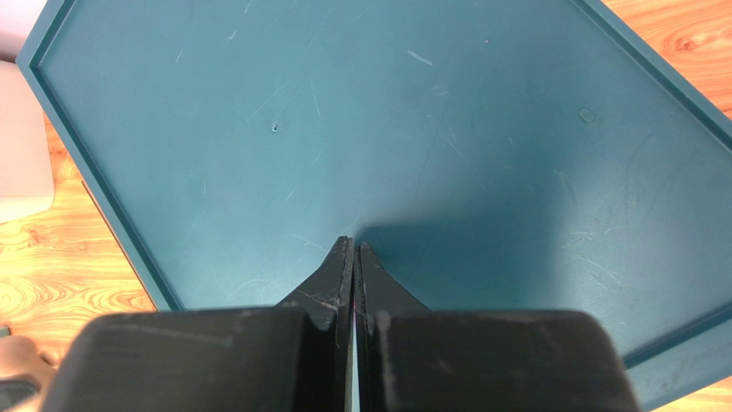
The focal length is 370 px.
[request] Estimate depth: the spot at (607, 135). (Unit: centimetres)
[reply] It's about 11.5 cm away.
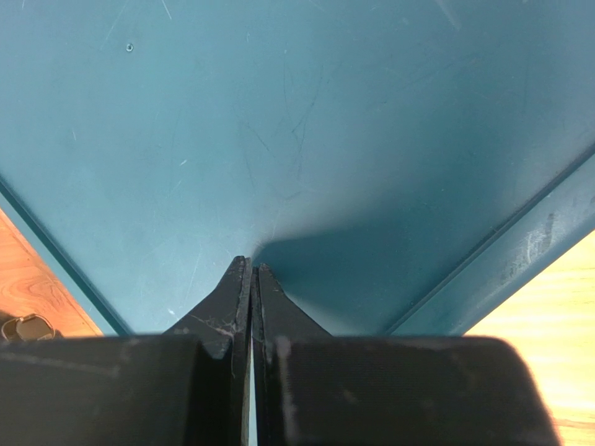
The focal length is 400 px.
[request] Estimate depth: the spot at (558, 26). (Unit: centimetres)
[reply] It's about 10.9 cm away.
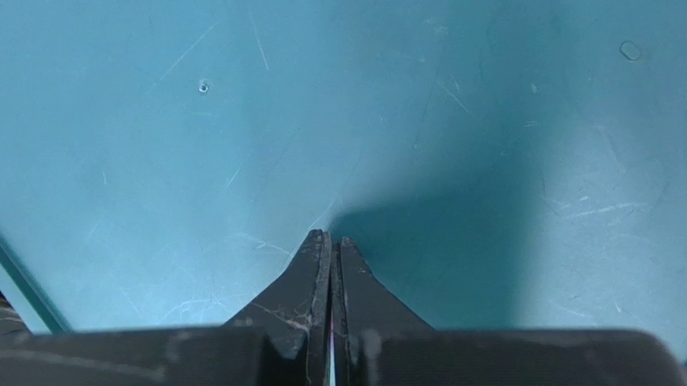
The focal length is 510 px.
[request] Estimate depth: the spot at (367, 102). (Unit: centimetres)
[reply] It's about 14.4 cm away.
